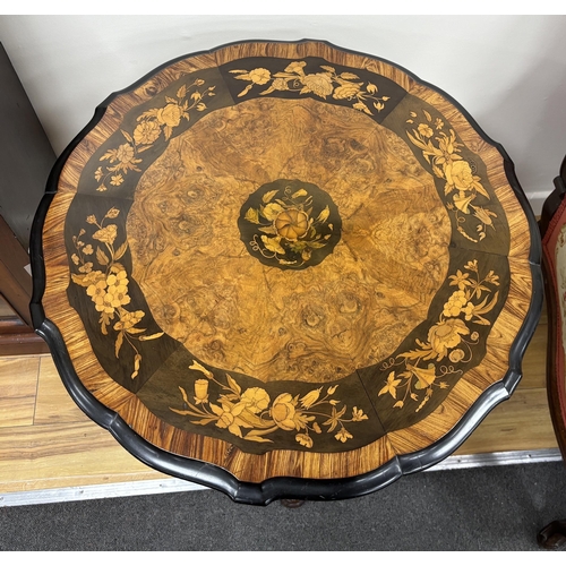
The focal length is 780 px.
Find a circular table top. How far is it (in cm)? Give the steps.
Pixel: (285, 272)
Opposite edges: (32, 240), (539, 299)
Size in the image = √((539 - 32)² + (299 - 240)²) = 510 px
Real size ≈ 89.0 cm
Depth = focal length × real size / size in the image = 780 × 89.0 / 510 = 136.1 cm
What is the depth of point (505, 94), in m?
1.835
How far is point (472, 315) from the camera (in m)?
1.329
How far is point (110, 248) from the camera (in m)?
1.344
